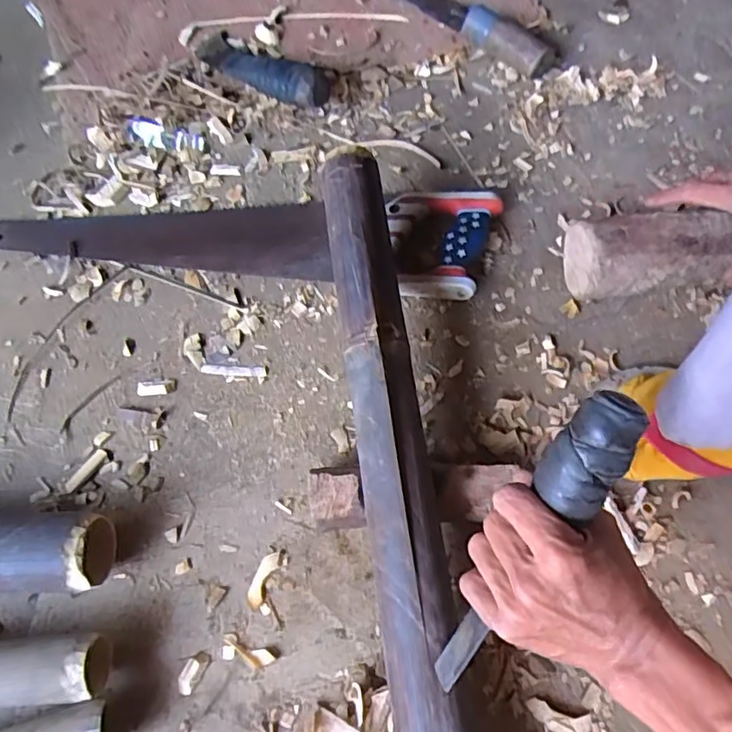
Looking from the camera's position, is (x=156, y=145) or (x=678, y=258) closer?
(x=678, y=258)

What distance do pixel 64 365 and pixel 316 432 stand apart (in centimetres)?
24.6

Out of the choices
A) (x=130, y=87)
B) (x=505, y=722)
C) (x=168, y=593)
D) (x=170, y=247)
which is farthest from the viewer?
(x=130, y=87)

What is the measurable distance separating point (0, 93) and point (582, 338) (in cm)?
72.0

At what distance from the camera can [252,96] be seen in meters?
0.634

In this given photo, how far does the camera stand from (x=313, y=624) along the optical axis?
1.455 ft

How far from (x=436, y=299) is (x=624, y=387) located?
0.184 meters

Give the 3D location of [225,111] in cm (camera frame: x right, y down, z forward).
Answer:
(-15.5, -28.1, 63.2)

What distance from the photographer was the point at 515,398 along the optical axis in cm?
50.6

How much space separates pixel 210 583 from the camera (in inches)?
18.02

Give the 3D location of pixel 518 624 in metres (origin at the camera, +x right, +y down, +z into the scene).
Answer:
(0.080, 0.135, 0.300)

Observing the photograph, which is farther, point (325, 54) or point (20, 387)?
point (325, 54)

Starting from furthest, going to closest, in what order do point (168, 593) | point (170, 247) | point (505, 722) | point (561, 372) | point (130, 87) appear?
point (130, 87), point (170, 247), point (561, 372), point (168, 593), point (505, 722)

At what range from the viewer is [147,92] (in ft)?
2.050

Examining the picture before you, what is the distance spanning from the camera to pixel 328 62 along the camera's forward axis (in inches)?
26.18

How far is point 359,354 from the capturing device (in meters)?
0.439

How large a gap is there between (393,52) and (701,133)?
350 millimetres

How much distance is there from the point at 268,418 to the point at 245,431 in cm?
2.2

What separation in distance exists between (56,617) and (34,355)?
0.233 m

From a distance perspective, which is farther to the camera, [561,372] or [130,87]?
[130,87]

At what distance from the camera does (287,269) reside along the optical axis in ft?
1.814

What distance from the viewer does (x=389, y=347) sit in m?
0.434

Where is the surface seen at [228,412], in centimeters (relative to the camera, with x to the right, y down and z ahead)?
(-12.2, 4.2, 51.5)
